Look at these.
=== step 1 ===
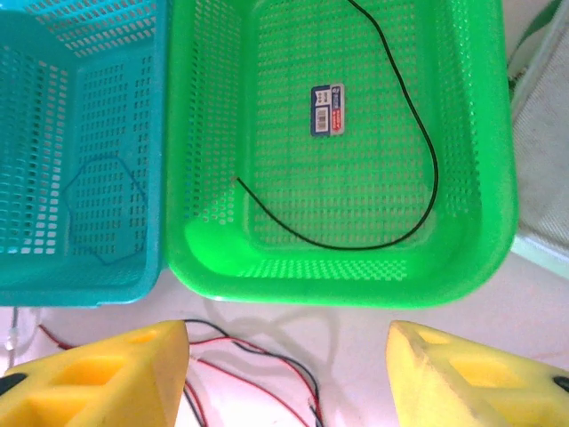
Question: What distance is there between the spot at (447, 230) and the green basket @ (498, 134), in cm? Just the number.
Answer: 9.0

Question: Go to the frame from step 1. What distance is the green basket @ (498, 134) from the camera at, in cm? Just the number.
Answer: 22.1

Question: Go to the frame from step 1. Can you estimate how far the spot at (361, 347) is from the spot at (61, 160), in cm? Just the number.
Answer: 43.7

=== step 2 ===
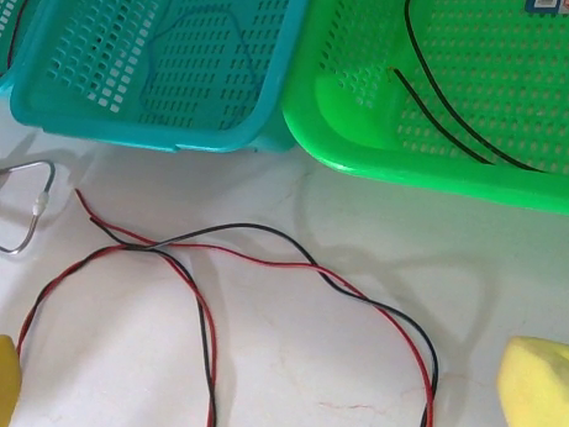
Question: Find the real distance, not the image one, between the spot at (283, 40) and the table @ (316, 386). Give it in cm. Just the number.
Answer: 22.4

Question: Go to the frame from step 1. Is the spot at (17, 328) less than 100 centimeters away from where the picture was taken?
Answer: yes

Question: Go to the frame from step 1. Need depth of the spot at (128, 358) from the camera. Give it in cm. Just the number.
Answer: 7.0

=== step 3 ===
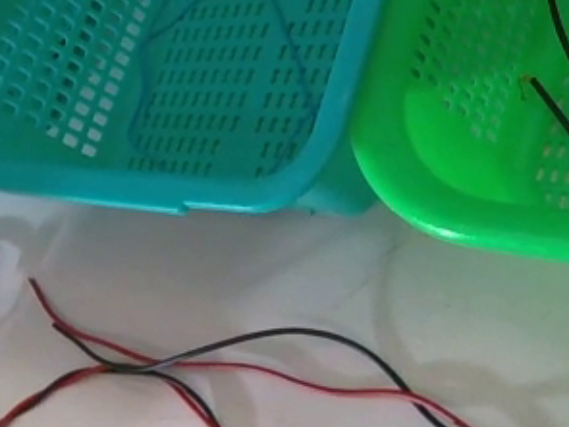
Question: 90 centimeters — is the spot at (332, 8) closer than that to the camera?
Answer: yes

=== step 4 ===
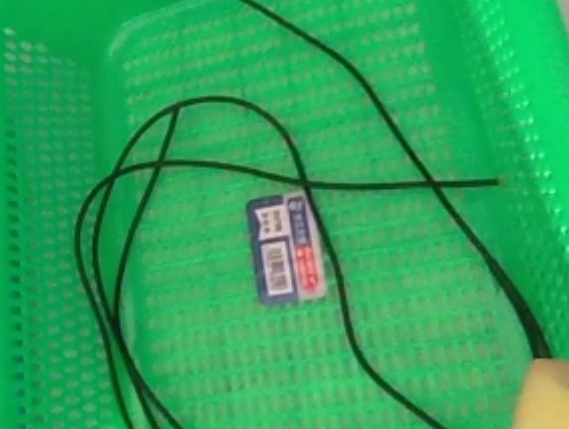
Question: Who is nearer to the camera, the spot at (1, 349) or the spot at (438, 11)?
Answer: spot at (1, 349)

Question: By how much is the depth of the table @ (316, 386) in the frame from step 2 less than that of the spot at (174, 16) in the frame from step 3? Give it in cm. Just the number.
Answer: 17.8

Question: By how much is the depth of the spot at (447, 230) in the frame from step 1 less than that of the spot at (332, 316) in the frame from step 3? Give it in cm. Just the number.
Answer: 8.7

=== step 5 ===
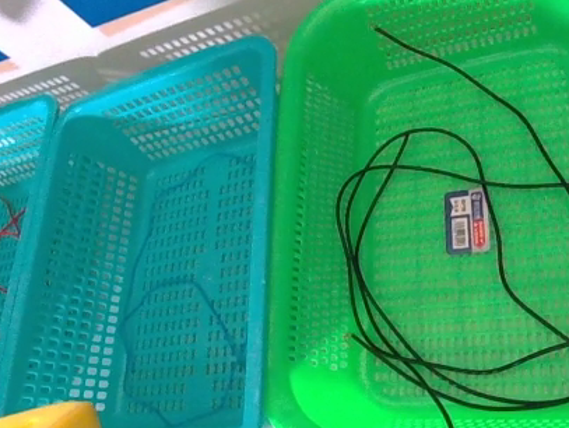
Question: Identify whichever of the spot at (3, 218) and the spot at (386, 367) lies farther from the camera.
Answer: spot at (3, 218)

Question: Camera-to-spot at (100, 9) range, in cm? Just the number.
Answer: 55.6

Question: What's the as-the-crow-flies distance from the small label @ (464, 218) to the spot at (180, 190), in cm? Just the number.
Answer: 31.2

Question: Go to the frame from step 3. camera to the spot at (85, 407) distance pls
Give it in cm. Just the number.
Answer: 42.8

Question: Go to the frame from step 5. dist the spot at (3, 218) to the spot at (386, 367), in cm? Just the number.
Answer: 56.6

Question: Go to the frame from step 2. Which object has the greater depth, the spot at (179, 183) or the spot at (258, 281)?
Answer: spot at (179, 183)

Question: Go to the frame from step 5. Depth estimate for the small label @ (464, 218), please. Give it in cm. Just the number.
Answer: 43.2

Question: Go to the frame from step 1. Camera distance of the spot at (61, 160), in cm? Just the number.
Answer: 46.0

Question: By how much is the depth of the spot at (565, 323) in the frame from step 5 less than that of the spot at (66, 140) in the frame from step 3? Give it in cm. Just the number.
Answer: 10.2

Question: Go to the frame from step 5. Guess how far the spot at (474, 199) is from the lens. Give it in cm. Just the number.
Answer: 43.4

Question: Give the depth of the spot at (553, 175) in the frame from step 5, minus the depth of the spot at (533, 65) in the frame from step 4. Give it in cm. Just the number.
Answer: 10.0

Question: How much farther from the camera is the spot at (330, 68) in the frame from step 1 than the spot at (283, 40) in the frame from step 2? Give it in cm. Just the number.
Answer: 8.4

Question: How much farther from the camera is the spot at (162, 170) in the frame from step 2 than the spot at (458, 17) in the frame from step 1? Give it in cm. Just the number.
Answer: 16.7

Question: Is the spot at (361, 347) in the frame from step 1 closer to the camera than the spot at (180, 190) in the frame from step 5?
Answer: yes

